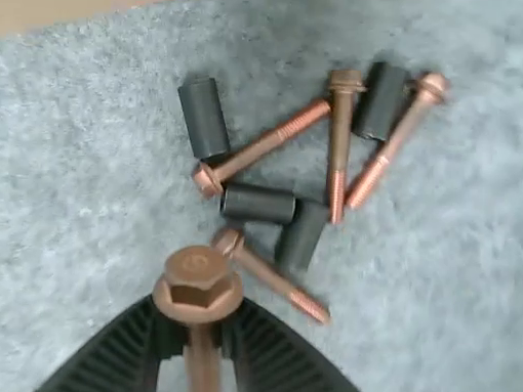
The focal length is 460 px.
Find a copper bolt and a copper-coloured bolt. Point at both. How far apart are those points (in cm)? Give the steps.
Copper bolt: pixel (208, 178), depth ≈ 21.9 cm
Copper-coloured bolt: pixel (229, 240), depth ≈ 22.4 cm
Gap across the image ≈ 3.1 cm
Depth gap = 22.4 - 21.9 = 0.5 cm
Straight-line distance = √(gap across the image² + depth gap²) = √(3.1² + 0.5²) = 3.1 cm
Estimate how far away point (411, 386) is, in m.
0.264
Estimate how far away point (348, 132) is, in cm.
22.4
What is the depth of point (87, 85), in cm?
21.9
